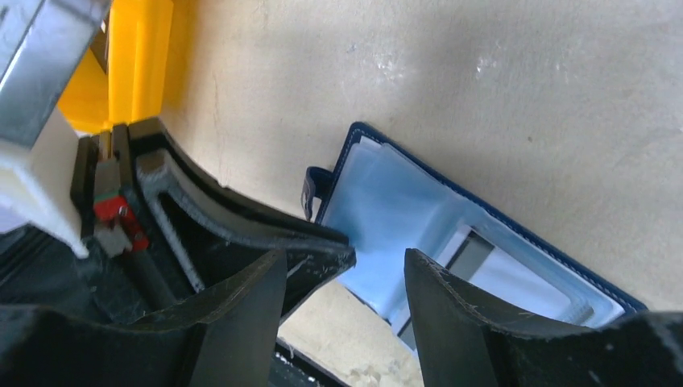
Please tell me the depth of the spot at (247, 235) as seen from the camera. ~14 cm
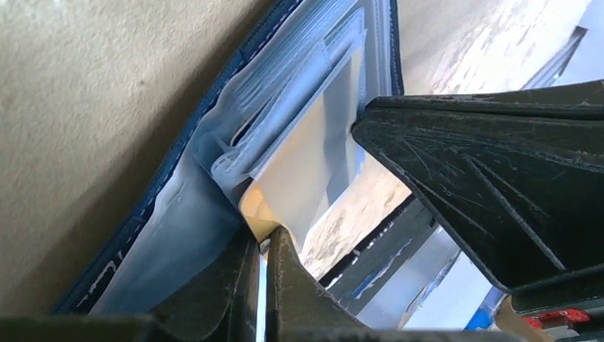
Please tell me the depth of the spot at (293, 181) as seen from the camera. ~14 cm
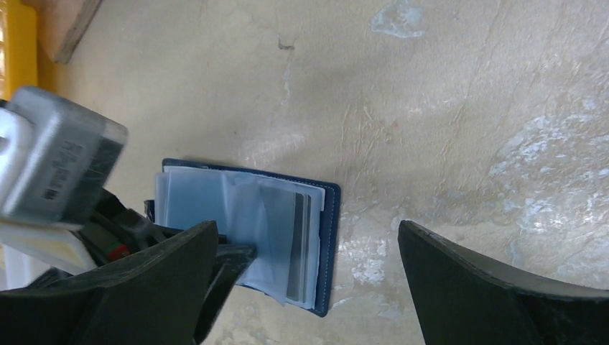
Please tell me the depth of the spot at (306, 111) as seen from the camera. ~22 cm
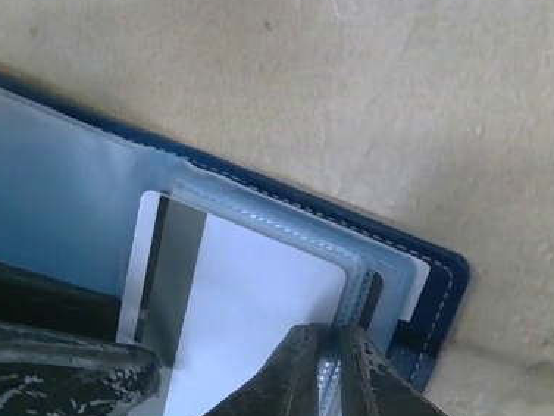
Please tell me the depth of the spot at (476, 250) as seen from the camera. ~14 cm
